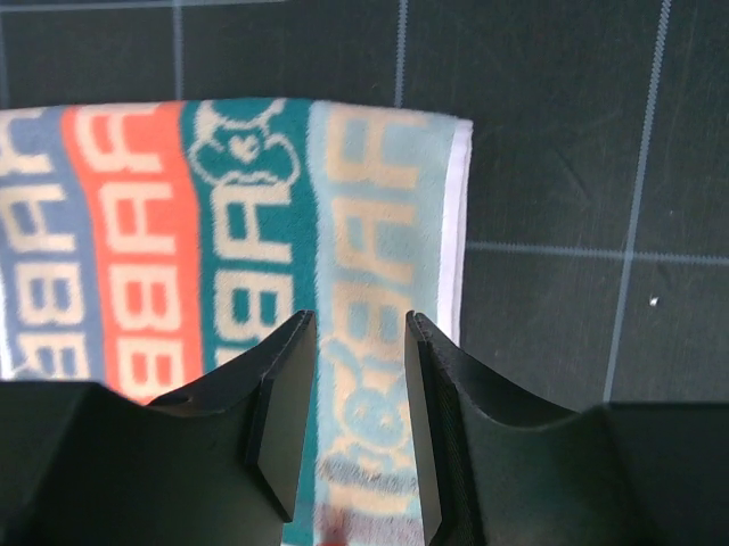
the spot at pixel column 99, row 375 depth from viewpoint (inches) ... 9.7
the spot at pixel column 219, row 166 depth value (inches) ... 8.2
proximity winner the spot at pixel column 26, row 213 vs the spot at pixel column 480, row 23 ... spot at pixel column 480, row 23
